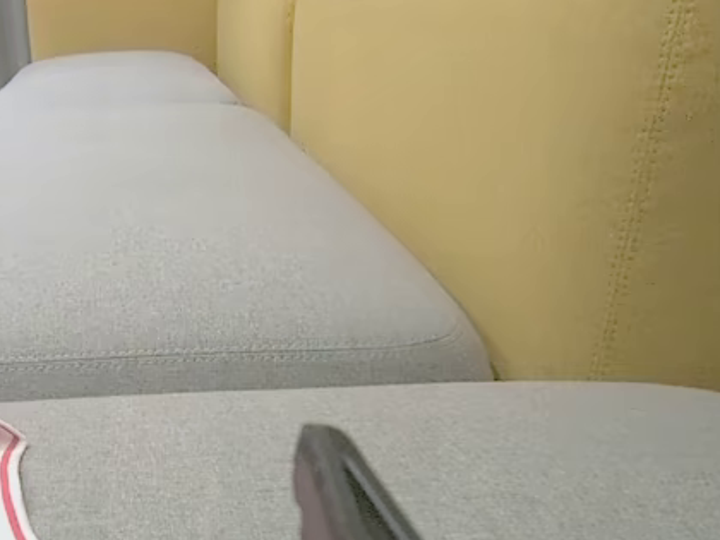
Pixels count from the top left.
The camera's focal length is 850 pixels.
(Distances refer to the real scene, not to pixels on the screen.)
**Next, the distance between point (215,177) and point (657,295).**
19.3 inches

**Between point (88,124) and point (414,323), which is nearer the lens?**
point (414,323)

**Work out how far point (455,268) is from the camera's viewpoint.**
31.2 inches

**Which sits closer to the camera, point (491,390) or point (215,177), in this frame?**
point (491,390)

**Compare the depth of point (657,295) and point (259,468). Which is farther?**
point (657,295)

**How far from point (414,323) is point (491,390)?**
6.6 inches

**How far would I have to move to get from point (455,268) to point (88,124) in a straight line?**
29.2 inches

